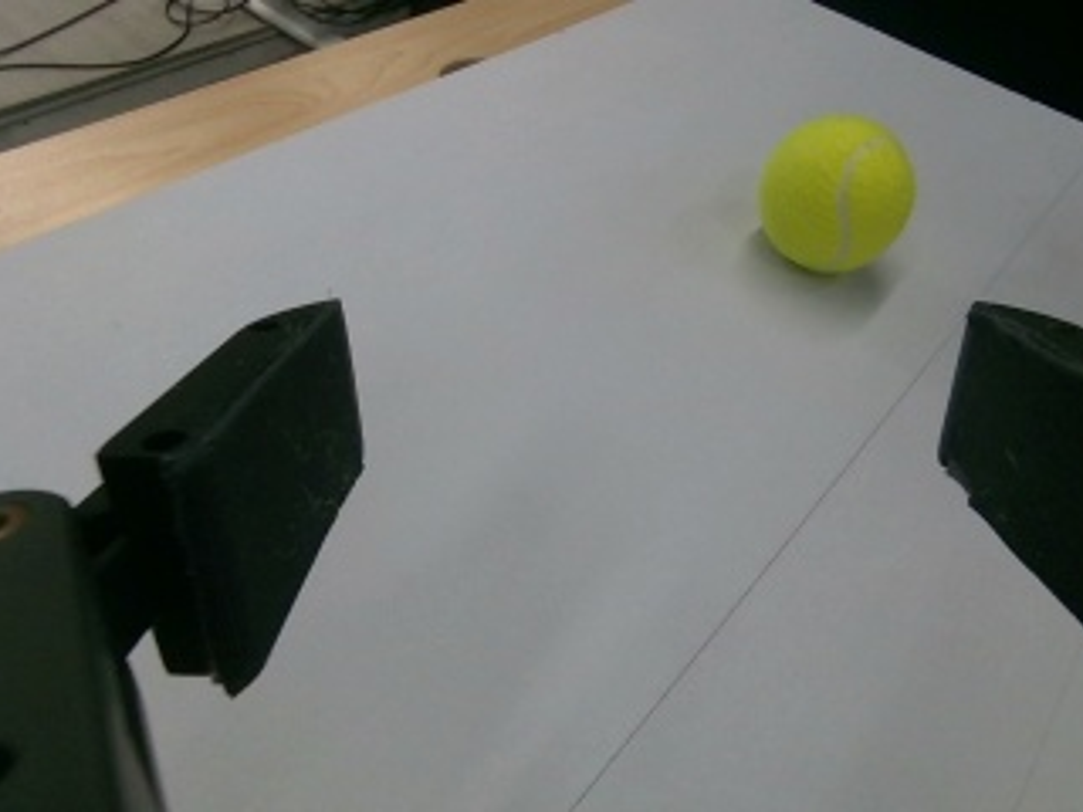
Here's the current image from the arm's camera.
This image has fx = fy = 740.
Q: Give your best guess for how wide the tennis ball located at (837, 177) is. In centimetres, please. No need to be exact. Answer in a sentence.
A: For the tennis ball located at (837, 177), the width is 6 cm.
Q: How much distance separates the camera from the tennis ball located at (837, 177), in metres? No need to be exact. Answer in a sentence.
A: The distance between the lens and the tennis ball located at (837, 177) is 0.30 m.
